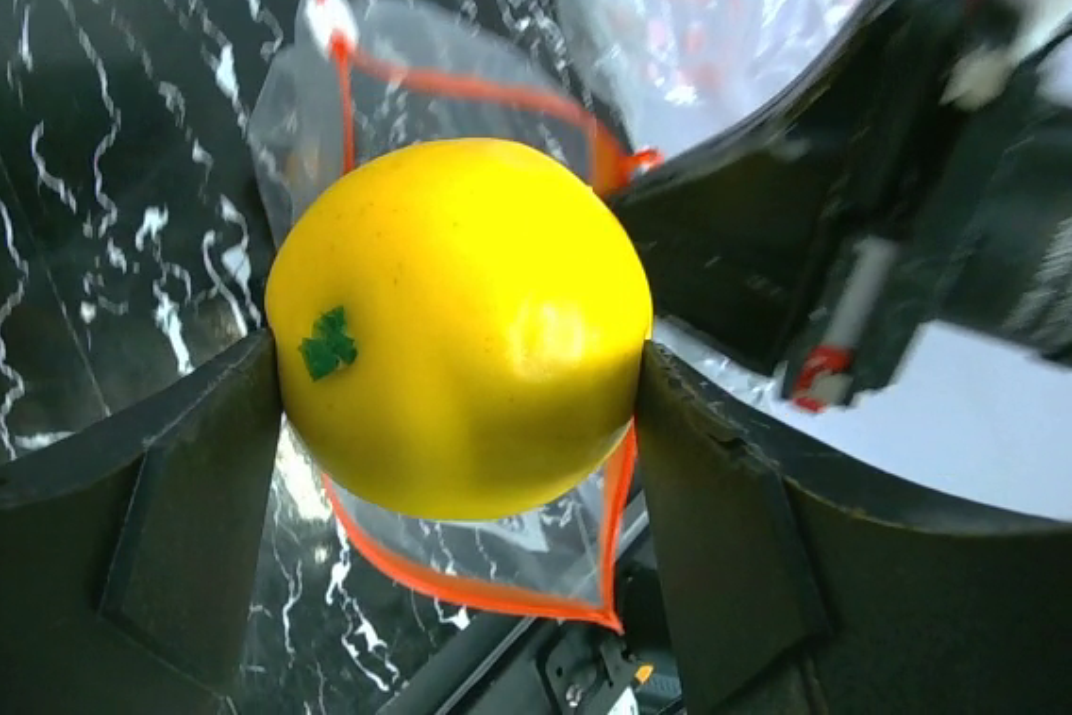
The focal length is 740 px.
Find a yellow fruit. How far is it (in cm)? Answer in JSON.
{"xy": [461, 304], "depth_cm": 12.3}
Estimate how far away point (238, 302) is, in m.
0.389
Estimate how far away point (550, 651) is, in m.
0.482
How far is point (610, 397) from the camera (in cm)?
13.3
